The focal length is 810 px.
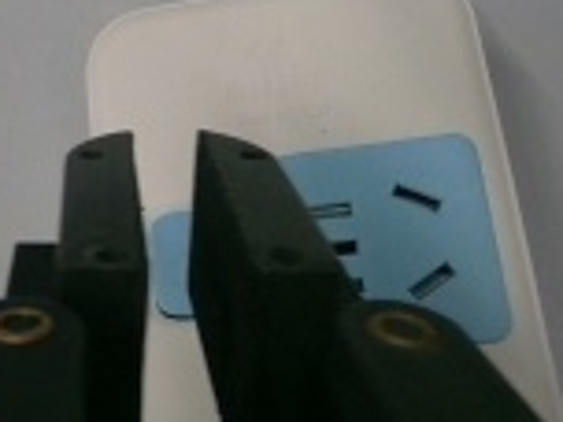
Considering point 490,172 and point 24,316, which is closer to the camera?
point 24,316

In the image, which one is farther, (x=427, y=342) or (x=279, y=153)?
(x=279, y=153)

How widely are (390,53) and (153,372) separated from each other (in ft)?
0.224

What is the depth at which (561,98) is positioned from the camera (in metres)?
0.173

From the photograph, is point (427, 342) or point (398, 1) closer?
point (427, 342)

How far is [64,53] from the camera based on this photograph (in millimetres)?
179

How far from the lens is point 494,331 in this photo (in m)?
0.137

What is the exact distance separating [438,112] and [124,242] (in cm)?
8.1

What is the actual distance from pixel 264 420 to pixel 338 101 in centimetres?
8.0

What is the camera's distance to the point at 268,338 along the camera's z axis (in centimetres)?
7.3

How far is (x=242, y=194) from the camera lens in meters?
0.085

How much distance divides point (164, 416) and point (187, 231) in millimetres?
31

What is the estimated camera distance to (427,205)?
0.141 metres

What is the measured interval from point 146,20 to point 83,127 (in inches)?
1.45

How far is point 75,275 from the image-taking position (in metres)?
0.072

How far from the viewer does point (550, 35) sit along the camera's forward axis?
0.175 m

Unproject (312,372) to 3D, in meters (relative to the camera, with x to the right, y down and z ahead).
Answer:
(0.002, 0.014, 0.075)

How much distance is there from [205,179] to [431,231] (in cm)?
5.7

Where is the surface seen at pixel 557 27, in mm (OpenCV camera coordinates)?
(53, -37, 175)

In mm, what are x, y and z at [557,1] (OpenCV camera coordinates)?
(54, -43, 177)

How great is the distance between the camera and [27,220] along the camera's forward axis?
6.80 inches
